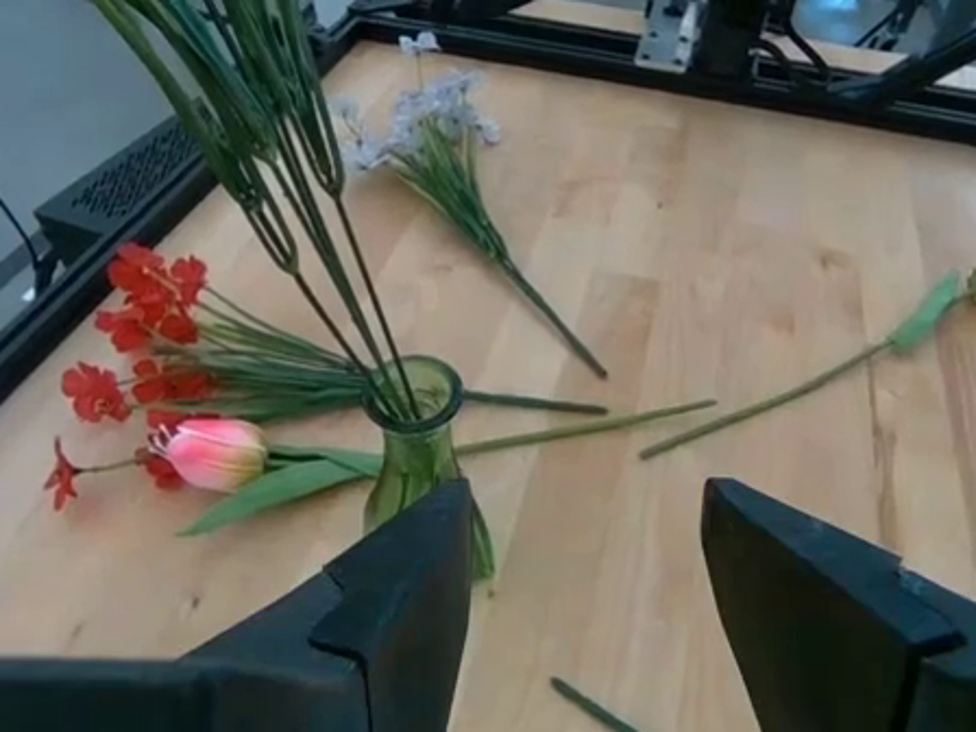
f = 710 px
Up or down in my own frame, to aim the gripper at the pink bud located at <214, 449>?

down

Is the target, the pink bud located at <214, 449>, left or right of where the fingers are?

left

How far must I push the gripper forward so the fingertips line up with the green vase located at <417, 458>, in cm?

14.9 cm

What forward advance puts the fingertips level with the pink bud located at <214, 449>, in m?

0.218 m

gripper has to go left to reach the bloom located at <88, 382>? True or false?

true

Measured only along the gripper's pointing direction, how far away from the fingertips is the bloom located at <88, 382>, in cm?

26.2 cm

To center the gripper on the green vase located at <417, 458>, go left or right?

left

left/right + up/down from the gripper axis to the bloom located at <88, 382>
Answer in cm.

24.5 cm left and 6.5 cm down

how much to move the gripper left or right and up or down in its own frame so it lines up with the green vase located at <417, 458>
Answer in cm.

5.0 cm left and 5.7 cm down

